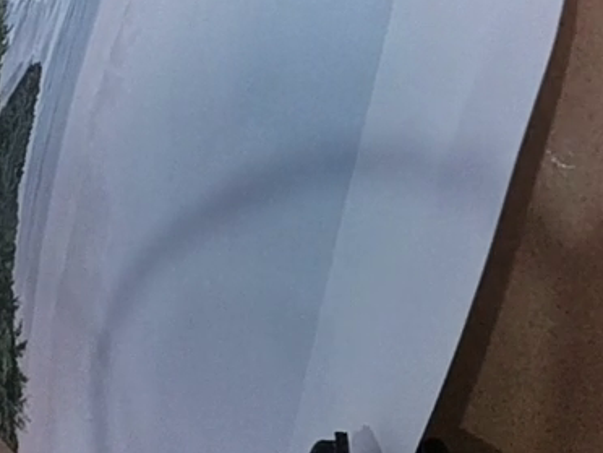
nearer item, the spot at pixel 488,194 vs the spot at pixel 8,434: The spot at pixel 488,194.
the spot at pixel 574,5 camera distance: 92 mm.
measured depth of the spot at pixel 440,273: 102 mm.
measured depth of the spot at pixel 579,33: 92 mm.
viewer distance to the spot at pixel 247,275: 122 mm.
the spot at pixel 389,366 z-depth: 105 mm.
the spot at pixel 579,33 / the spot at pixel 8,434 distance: 201 mm.
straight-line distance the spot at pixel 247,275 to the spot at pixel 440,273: 42 mm.
